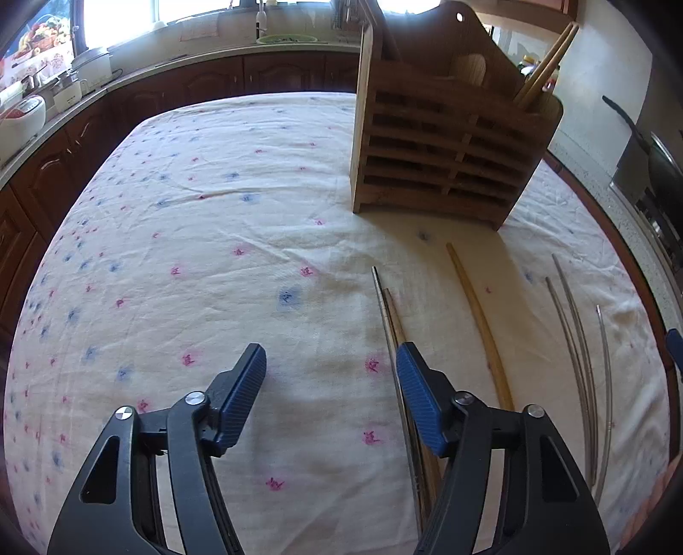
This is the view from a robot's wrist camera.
- Which of these is closer to the viewer: the spot at pixel [275, 103] or the spot at pixel [419, 388]?
- the spot at pixel [419, 388]
- Which of these is closer to the viewer: the spot at pixel [251, 405] or the spot at pixel [452, 305]?
- the spot at pixel [251, 405]
- Which of these is closer to the viewer: the spot at pixel [341, 106] or the spot at pixel [207, 381]?
- the spot at pixel [207, 381]
- how far is it the spot at pixel [452, 305] to the spot at pixel [207, 381]
In mm, please.
- 150 mm
- Looking at this photo, what's the depth of the spot at pixel [118, 197]? In mm, please.
- 200 mm
- What distance is there between the spot at pixel [341, 106] and the spot at pixel [275, 103]? In mm, please.
- 103 mm
